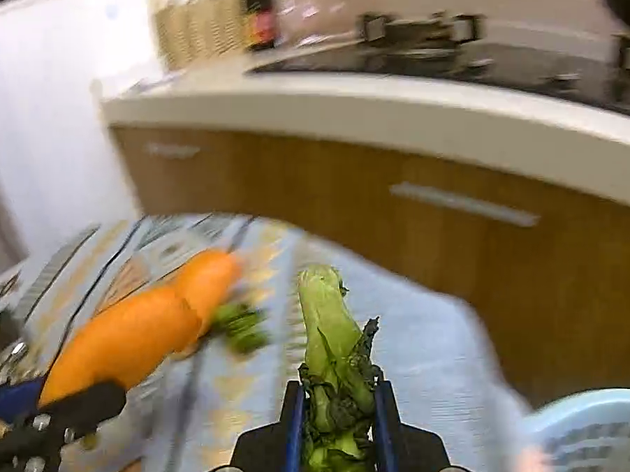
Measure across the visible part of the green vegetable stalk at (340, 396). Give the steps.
Real size ≈ 1.8 cm
Edge pixels: (306, 397), (373, 396)
Size in pixels = √((373 - 306)² + (397 - 396)²) = 67 px
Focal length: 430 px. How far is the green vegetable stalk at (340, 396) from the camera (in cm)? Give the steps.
Depth = focal length · real size / size in pixels = 430 · 1.8 / 67 = 11.6 cm
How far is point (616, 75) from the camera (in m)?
0.435
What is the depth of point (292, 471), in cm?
8.3
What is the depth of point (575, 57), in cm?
55.2
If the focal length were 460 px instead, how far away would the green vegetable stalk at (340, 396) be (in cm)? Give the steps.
Depth = focal length · real size / size in pixels = 460 · 1.8 / 67 = 12.4 cm
